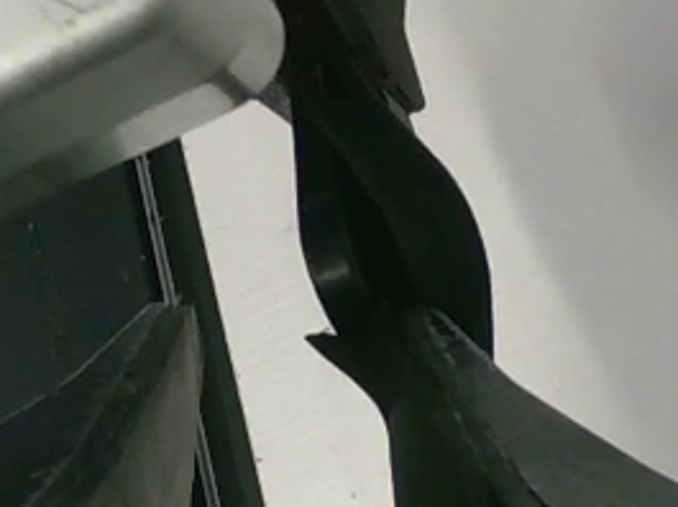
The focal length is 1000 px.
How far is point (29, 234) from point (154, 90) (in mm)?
458

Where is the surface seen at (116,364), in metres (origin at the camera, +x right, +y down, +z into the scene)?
(-0.025, 0.013, 0.113)

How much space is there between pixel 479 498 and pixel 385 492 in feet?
1.035

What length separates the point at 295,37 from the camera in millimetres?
192

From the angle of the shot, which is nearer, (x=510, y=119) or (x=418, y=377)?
(x=418, y=377)

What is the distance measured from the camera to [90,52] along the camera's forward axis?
7.2cm

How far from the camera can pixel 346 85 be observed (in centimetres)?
18.9

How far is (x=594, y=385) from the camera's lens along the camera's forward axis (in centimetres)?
35.8

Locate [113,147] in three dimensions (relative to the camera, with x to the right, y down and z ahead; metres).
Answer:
(-0.020, -0.010, 0.088)

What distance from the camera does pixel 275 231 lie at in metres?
0.439

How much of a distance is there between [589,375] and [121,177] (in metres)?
0.251

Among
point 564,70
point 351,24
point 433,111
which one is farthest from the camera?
point 433,111

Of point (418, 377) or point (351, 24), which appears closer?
point (418, 377)

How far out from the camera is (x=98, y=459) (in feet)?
0.285

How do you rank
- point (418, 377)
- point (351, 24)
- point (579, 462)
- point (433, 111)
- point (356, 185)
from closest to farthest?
point (579, 462), point (418, 377), point (356, 185), point (351, 24), point (433, 111)

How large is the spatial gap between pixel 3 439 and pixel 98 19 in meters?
0.042

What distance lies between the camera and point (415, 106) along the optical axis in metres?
0.229

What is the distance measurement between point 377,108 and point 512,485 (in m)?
0.102

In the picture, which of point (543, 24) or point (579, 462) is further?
point (543, 24)

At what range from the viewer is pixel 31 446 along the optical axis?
3.51 inches

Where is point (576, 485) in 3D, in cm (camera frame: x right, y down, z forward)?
(1.9, 1.9, 8.2)

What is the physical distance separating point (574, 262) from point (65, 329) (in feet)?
0.831

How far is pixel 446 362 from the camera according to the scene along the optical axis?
115 mm
